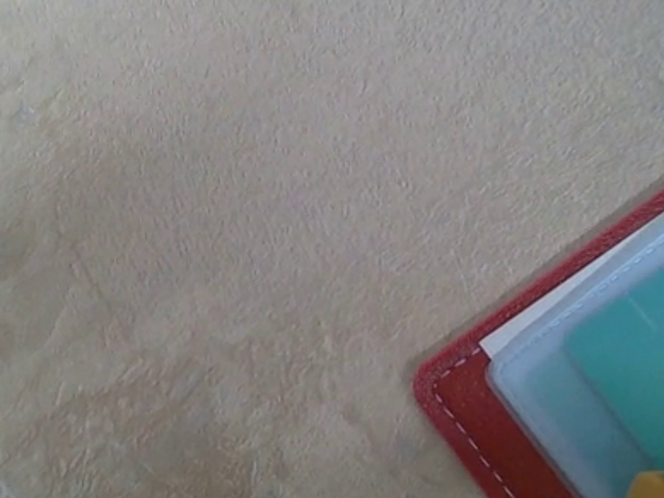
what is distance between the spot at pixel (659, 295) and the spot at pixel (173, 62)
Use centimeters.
Approx. 9.3cm.

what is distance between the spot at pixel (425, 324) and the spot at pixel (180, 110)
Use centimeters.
Approx. 6.0cm.

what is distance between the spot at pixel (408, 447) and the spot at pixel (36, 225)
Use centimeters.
Approx. 8.2cm.

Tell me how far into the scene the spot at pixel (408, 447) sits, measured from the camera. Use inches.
Approx. 4.3in.

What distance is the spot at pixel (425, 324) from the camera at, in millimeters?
Approx. 111mm.

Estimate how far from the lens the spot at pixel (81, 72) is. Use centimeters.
Approx. 13.0cm.

